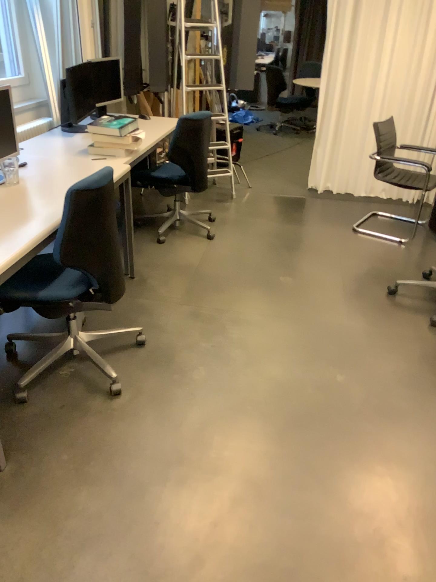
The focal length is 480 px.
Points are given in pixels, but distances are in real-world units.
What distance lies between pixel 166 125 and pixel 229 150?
1464 mm

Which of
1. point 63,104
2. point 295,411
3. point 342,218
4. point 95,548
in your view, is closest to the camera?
point 95,548

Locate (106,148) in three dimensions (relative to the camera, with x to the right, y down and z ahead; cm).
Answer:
(-68, -85, 298)

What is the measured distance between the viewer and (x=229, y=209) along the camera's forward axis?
4.38 m

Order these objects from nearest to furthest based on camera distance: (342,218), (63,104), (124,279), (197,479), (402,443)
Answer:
(197,479) → (402,443) → (124,279) → (63,104) → (342,218)

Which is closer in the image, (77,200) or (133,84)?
(77,200)

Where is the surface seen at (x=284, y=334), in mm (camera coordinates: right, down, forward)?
(364, 270, 2621)

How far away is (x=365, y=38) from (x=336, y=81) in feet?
1.37

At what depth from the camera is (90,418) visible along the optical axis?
2.00 meters

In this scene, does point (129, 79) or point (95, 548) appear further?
point (129, 79)

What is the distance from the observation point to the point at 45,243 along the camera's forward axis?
1.93 m

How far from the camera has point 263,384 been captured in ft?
7.34

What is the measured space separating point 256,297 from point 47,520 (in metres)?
1.73

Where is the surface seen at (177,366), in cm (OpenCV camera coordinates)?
(-19, 39, 233)

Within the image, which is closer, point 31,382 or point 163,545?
point 163,545

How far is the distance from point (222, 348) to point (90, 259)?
2.84 feet

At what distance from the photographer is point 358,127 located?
457cm

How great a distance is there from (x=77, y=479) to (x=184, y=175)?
93.5 inches

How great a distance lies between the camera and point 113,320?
264 cm

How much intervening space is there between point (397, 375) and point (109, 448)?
1390 mm

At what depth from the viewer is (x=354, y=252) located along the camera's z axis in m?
3.63

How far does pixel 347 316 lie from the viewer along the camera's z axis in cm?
281

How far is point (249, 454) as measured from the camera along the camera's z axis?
185 centimetres
